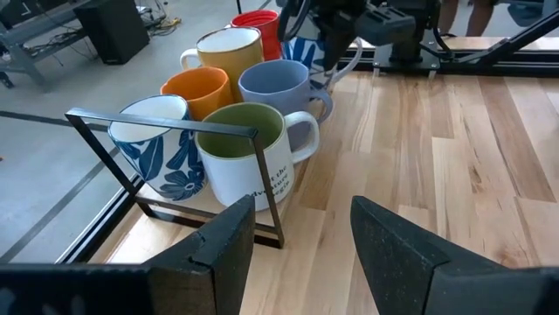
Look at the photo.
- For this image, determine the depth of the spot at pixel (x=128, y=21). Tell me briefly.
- 3.13 meters.
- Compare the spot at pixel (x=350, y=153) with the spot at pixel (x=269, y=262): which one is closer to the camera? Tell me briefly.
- The spot at pixel (x=269, y=262), it seems.
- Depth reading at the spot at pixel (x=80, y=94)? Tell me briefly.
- Estimated at 2.65 meters.
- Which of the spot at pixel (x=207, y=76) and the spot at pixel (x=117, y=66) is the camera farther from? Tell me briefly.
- Looks like the spot at pixel (x=117, y=66).
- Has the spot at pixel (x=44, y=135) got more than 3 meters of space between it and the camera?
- no
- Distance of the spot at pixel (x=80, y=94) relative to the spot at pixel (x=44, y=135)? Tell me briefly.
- They're about 0.63 meters apart.
